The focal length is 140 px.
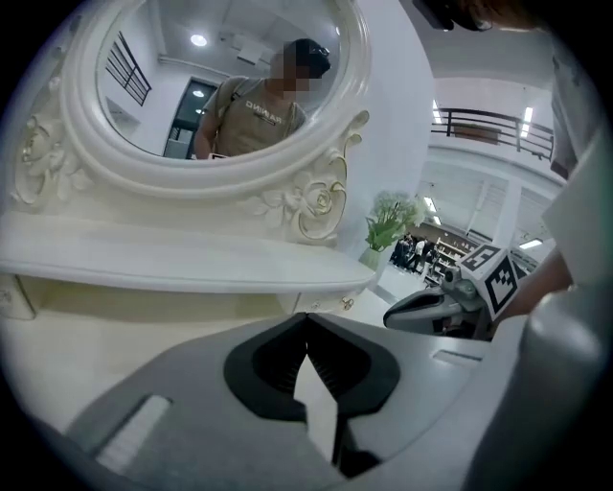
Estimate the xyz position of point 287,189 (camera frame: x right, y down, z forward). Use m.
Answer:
(-0.033, -0.095, 0.244)

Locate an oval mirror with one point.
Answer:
[212,87]

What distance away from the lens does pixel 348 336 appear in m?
0.066

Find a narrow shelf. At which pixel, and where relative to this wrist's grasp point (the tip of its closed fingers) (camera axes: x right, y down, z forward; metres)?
(192, 262), offset (-0.127, -0.034, 0.017)

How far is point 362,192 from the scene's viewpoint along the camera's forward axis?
369 millimetres

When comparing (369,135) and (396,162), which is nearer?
(369,135)

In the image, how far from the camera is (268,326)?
0.254 ft

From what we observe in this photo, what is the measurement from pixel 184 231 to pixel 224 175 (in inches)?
4.01

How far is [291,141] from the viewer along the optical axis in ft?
0.652

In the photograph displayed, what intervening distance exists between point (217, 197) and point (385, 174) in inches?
18.32

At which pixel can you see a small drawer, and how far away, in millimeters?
(320, 302), 221 millimeters

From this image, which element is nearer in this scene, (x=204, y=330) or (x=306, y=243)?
(x=204, y=330)

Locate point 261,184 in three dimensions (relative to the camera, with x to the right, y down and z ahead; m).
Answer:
(-0.067, -0.089, 0.204)

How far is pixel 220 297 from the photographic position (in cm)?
20.6

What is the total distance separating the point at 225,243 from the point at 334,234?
0.251 meters

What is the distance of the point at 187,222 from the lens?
174mm

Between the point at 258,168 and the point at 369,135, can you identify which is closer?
the point at 258,168

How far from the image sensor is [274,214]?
24.8 centimetres

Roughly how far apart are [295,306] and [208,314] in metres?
0.129

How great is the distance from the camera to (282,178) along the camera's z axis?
0.729 ft
